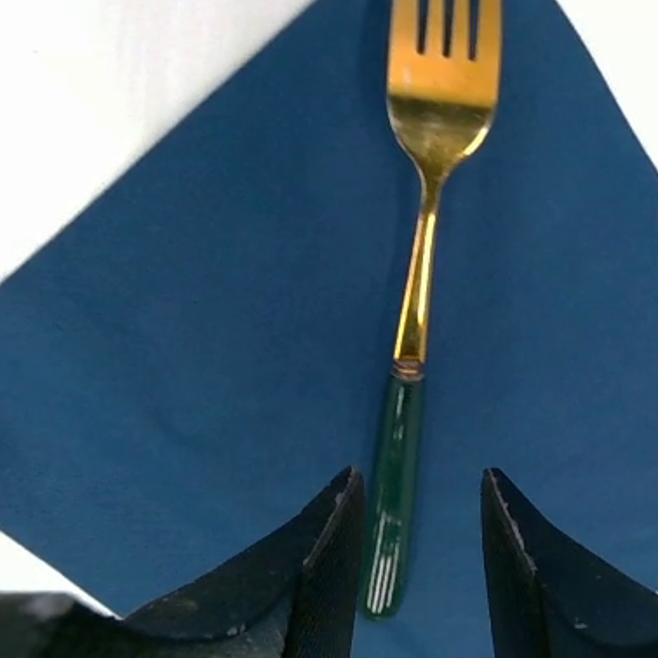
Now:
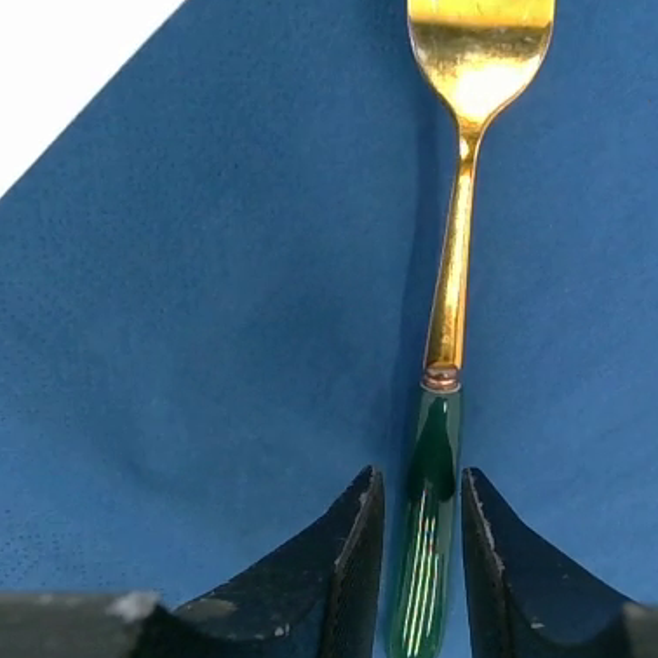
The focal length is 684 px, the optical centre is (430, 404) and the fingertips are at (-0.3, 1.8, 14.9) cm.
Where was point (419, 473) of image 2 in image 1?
[385, 445]
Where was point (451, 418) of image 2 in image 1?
[415, 402]
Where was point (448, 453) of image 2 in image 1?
[412, 430]
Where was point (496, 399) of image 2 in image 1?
[454, 390]
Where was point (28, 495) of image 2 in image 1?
[79, 440]
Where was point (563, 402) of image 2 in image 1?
[510, 398]
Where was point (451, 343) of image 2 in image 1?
[416, 341]
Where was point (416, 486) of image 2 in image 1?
[383, 456]
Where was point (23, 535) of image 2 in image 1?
[71, 473]
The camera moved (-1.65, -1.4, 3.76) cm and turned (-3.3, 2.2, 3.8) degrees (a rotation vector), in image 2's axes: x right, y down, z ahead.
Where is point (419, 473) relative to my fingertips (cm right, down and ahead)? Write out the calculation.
In image 1: (385, 445)
Lens distortion: small
Corrected for the turn = (385, 445) rotated by (3.3, -2.2, -3.8) degrees = (360, 409)
Shift in y = 409 − 473 = -64 px
Pixels from centre = 409 − 404 = 5 px
Depth = (focal length × move down − pixels from centre × move ahead) / shift = (684 × (-1.4) − 5 × 3.76) / (-64) = (-957.6 − 18.8) / (-64) = -976.4 / (-64) = 15.3 cm
Right of the camera = (x − centre x) × depth / focal length = (419 − 430) × 15.3 / 684 = -0.2 cm
Down from the camera = (y − centre y) × depth / focal length = (473 − 404) × 15.3 / 684 = 1.5 cm
Offset = (right, down, depth) − fingertips = (-0.2, 1.5, 15.3) − (-0.3, 1.8, 14.9) = (0.1, -0.3, 0.4) cm
Between the fingers? yes
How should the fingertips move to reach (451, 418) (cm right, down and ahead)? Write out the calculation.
In image 1: (415, 402)
Lens distortion: small
Corrected for the turn = (415, 402) rotated by (3.3, -2.2, -3.8) degrees = (387, 364)
Shift in x = 387 − 451 = -64 px
Pixels from centre = 387 − 430 = -43 px
Depth = (focal length × move right − pixels from centre × move ahead) / shift = (684 × (-1.65) − (-43) × 3.76) / (-64) = (-1128.6 − (-161.68)) / (-64) = -966.92 / (-64) = 15.1 cm
Right of the camera = (x − centre x) × depth / focal length = (451 − 430) × 15.1 / 684 = 0.5 cm
Down from the camera = (y − centre y) × depth / focal length = (418 − 404) × 15.1 / 684 = 0.3 cm
Offset = (right, down, depth) − fingertips = (0.5, 0.3, 15.1) − (-0.3, 1.8, 14.9) = (0.8, -1.5, 0.2) cm
Between the fingers? maybe
